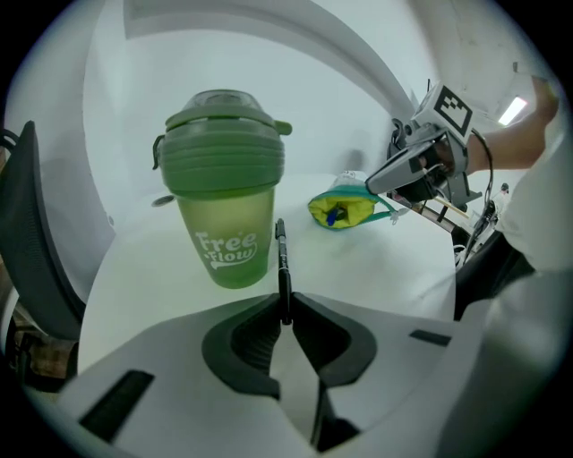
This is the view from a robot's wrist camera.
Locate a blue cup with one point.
I can't find the blue cup in this picture.
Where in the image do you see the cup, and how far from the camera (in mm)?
(223, 192), 68 millimeters
